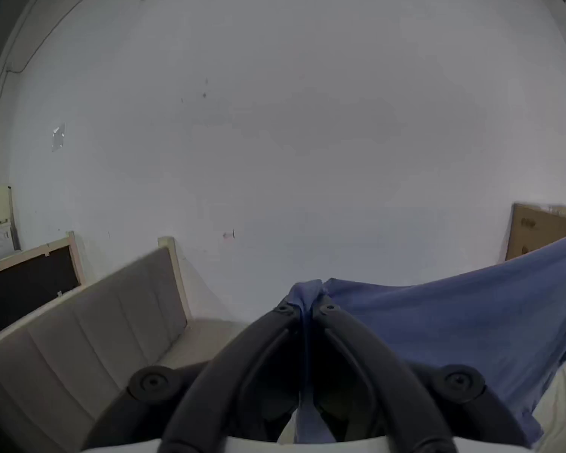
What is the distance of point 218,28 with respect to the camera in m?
0.624

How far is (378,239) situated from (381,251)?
0.154ft

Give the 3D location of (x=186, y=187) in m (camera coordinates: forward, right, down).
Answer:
(0.797, -0.388, -0.149)

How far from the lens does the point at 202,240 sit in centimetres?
83.3

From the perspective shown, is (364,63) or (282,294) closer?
(364,63)

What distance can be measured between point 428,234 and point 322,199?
0.421 meters

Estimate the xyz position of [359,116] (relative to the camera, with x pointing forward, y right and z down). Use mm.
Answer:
(627, 255, -371)

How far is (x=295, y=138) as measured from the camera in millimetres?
685

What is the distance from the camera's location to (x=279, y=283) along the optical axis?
817mm

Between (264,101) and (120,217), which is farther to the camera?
(120,217)

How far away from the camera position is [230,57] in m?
0.651

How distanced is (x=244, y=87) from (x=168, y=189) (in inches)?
20.03

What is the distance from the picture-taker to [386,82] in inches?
22.72

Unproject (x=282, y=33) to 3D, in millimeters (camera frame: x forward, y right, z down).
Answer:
(595, -24, -728)

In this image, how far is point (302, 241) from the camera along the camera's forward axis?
762 millimetres

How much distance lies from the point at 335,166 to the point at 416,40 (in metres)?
0.632

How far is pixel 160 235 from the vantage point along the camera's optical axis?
2.862 feet

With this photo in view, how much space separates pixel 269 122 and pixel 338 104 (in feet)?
0.808

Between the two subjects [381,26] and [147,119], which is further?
[147,119]

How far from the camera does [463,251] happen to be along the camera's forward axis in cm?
65.9

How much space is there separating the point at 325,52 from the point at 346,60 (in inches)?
3.26
